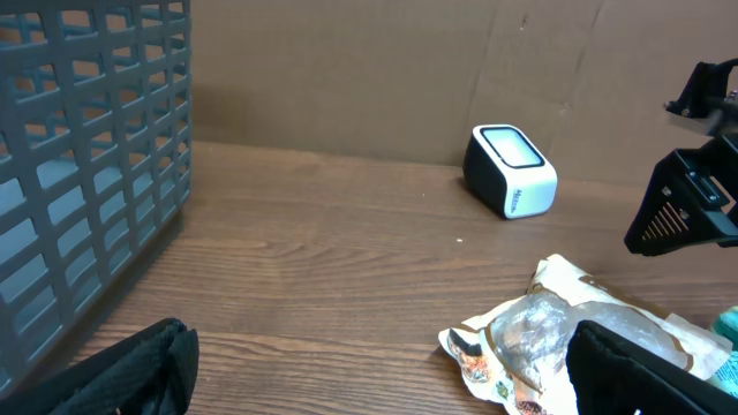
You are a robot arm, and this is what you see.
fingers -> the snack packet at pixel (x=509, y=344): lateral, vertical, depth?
10.6 cm to the right, 14.5 cm down, 13.9 cm forward

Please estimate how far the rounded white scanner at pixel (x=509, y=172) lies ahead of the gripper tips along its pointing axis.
37.4 cm

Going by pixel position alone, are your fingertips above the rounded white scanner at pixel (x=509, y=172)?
no

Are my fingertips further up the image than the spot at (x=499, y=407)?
yes

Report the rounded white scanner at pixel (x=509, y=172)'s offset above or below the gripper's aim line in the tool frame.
9.4 cm down

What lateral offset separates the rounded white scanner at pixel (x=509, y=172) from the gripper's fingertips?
17.5 cm to the right

